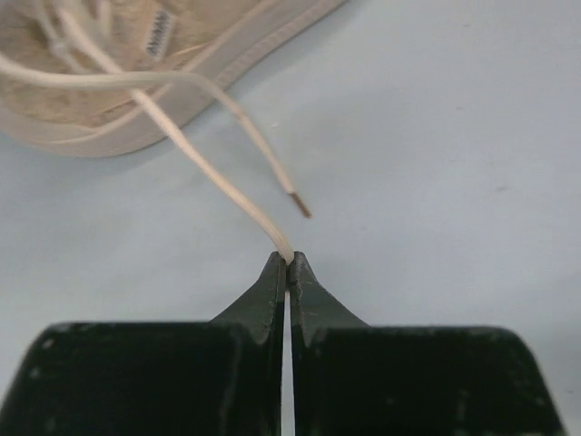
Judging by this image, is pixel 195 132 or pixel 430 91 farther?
pixel 195 132

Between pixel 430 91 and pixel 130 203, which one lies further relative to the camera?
pixel 130 203

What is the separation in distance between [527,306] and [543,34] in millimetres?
148

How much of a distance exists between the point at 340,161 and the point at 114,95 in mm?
126

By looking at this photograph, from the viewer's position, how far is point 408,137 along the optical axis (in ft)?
0.648

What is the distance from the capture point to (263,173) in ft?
0.732

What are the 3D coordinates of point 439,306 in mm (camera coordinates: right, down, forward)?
(92, 54, 222)

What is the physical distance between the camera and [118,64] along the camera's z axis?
0.168 m

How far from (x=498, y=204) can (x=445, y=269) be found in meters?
0.048

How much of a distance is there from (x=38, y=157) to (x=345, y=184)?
0.743ft

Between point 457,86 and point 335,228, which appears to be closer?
point 457,86

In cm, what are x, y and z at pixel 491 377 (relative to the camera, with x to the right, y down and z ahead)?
(1.8, 1.4, 3.2)

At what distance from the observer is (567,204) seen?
0.620 ft

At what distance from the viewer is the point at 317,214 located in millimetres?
223

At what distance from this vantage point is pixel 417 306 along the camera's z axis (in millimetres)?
225

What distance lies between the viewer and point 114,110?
0.604ft

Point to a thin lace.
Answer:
(209, 173)

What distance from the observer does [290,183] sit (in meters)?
0.221
